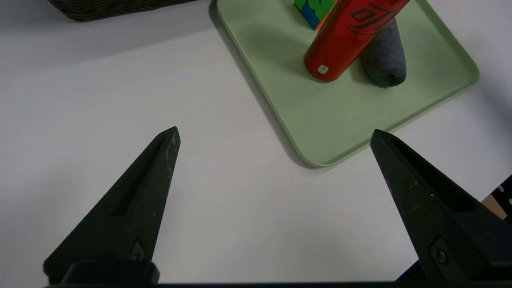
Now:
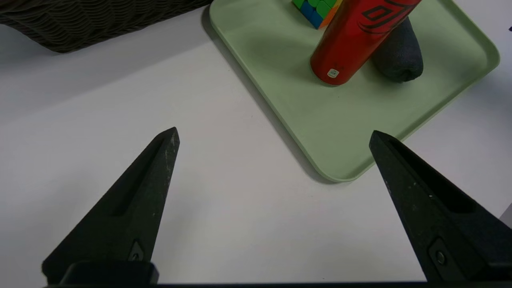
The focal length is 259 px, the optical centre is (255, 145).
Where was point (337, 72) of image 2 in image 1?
[326, 68]
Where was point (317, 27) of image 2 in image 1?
[314, 28]
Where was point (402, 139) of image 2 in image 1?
hidden
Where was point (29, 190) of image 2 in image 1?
[33, 138]
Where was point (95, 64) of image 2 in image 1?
[107, 35]
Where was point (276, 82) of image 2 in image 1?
[270, 72]
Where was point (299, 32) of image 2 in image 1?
[298, 30]
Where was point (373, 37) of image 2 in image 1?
[360, 38]
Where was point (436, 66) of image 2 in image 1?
[420, 77]
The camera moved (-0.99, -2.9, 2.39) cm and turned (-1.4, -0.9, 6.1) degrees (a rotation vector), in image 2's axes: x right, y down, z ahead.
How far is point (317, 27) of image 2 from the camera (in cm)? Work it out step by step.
Match in image 1: (314, 28)
Lens distortion: small
Without the rotation = (314, 28) rotated by (1.4, 0.9, -6.1) degrees = (306, 14)
Shift in y = 14 - 27 = -13 px
Pixels from centre = 14 - 145 = -131 px
Depth = (focal length * move down - pixels from centre * move ahead) / shift = (259 * (-2.9) - (-131) * 2.39) / (-13) = (-751.1 - (-313.09)) / (-13) = -438.01 / (-13) = 33.7 cm
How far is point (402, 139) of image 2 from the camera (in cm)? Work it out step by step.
Match in image 1: hidden, so can't triangulate
Depth: about 30.5 cm
